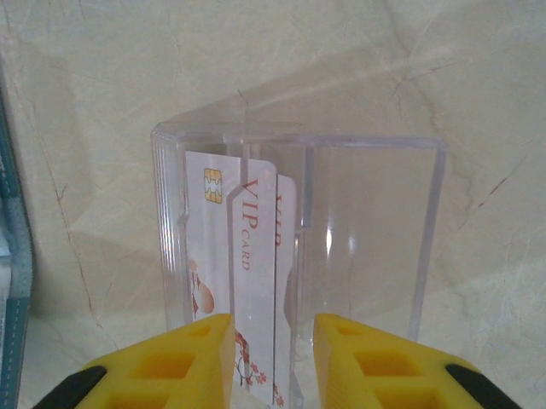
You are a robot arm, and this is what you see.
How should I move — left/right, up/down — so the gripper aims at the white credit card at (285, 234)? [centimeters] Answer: right 0.3 centimeters, then up 2.2 centimeters
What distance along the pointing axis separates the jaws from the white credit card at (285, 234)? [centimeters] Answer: 1.5 centimeters
